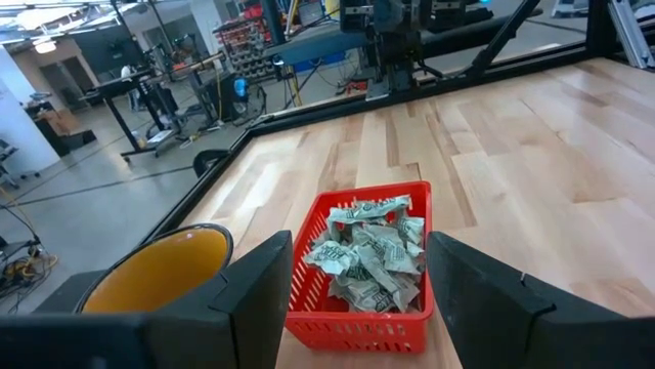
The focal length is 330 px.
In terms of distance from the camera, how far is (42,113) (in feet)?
11.759

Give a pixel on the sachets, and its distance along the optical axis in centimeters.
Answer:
[368, 251], 24.8 centimeters

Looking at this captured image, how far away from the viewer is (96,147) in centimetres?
387.5

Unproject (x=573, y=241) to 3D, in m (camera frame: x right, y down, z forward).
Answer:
(0.168, 0.037, 0.227)

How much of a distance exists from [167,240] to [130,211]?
7.950 ft

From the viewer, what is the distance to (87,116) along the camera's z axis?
4.020 m

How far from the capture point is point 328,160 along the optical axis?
48.2 centimetres

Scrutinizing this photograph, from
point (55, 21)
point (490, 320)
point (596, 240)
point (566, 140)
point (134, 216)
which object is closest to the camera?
point (490, 320)

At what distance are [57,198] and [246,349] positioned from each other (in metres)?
3.730

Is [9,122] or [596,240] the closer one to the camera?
[596,240]

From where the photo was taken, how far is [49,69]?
3573mm

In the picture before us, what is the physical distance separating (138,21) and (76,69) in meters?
1.019

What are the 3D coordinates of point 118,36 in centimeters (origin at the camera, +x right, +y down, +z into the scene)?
(-202.2, -143.7, 312.4)

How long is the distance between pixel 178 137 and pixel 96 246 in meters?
1.545

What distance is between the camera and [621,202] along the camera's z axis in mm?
242

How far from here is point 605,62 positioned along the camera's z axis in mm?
554

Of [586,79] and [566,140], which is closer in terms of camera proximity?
[566,140]

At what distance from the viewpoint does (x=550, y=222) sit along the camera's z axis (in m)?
0.246
